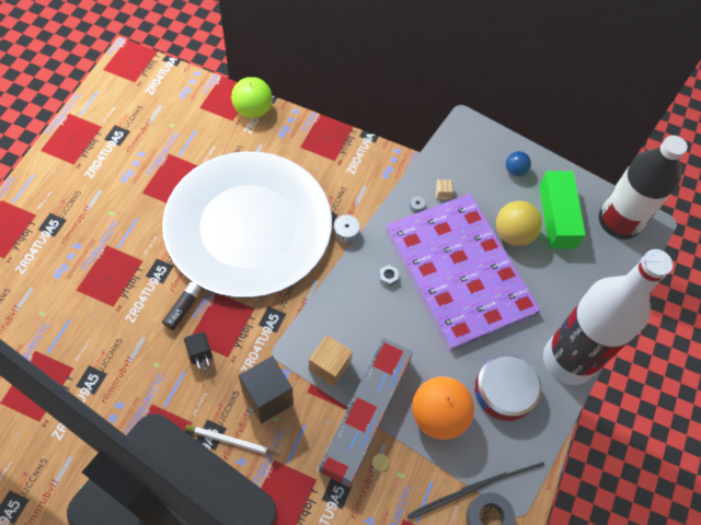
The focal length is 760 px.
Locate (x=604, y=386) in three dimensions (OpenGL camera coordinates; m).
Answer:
(0.633, -0.310, -1.899)

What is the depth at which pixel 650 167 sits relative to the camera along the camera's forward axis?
1033 millimetres

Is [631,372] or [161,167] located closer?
[161,167]

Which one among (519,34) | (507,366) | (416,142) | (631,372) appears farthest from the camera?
(631,372)

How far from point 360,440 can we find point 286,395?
11.0 cm

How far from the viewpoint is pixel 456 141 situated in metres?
1.23

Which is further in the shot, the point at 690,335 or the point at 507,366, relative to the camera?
the point at 690,335

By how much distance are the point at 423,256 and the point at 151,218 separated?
0.41 m

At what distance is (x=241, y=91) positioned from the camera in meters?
1.19

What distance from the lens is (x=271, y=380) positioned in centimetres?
95.7

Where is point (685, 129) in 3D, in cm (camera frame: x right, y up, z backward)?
(100.5, 40.0, -228.4)

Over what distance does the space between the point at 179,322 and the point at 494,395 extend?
440mm

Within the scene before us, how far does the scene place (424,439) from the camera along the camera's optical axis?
1.01m

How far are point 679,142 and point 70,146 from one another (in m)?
0.89

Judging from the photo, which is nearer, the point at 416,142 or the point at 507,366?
the point at 507,366

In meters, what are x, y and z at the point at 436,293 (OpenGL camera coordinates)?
(0.123, -0.045, -1.087)

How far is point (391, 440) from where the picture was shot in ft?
3.30

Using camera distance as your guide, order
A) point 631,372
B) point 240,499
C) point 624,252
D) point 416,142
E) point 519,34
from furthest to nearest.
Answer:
point 631,372 → point 416,142 → point 519,34 → point 624,252 → point 240,499

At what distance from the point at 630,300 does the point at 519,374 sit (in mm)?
216

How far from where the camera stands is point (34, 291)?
3.528 ft

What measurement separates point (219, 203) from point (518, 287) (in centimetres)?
46.1

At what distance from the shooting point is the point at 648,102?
1383 millimetres

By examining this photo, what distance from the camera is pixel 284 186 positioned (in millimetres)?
1167
